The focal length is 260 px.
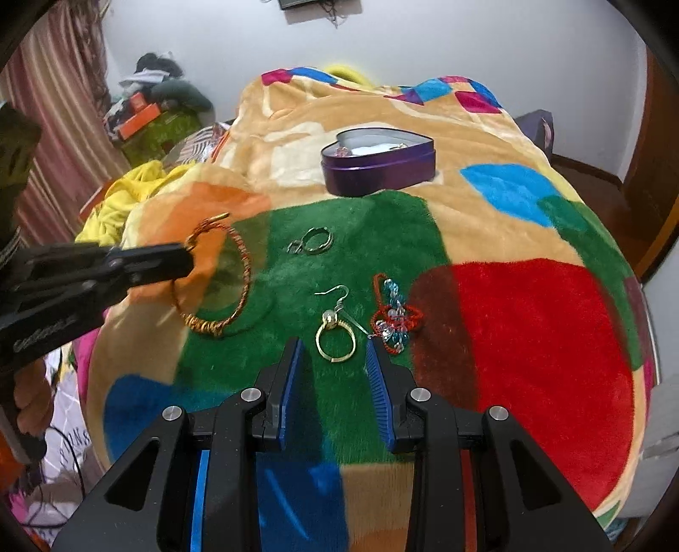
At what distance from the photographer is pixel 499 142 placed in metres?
0.239

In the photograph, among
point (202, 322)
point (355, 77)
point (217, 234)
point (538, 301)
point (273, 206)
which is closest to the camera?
point (538, 301)

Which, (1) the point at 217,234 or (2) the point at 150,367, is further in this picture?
(1) the point at 217,234

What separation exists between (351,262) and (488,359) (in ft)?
0.310

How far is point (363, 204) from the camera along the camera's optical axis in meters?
0.193

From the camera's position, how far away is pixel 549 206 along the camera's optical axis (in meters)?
0.159

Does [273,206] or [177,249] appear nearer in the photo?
[177,249]

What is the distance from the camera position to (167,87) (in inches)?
41.97

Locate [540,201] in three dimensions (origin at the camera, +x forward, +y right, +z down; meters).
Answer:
(0.165, 0.181, -0.069)

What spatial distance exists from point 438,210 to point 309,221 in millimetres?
94

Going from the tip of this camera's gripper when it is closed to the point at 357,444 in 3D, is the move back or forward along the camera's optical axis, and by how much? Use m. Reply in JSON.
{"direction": "back", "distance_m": 0.036}

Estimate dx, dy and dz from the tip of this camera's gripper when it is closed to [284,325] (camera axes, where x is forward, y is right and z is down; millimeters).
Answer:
(6, -25, -13)

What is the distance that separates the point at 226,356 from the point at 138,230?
167 millimetres

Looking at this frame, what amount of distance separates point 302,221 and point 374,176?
66mm

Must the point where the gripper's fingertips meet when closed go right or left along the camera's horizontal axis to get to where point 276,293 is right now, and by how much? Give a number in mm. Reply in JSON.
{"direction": "left", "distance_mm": 32}

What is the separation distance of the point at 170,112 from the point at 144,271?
1.810 m

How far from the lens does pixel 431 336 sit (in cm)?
11.8

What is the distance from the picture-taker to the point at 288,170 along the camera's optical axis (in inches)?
10.51

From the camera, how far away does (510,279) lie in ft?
0.396

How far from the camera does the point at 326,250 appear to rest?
16.8 cm

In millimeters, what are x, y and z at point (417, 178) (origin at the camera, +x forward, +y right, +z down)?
(202, 74, -86)

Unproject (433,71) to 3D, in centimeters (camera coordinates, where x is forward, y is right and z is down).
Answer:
(99.1, 55.1, -112.8)

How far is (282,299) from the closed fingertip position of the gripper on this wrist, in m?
0.043

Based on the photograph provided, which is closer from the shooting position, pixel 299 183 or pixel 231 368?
pixel 231 368

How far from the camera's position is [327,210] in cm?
19.9

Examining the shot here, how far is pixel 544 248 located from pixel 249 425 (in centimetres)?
18.3

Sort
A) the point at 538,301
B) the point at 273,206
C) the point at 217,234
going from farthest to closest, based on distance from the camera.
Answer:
1. the point at 273,206
2. the point at 217,234
3. the point at 538,301
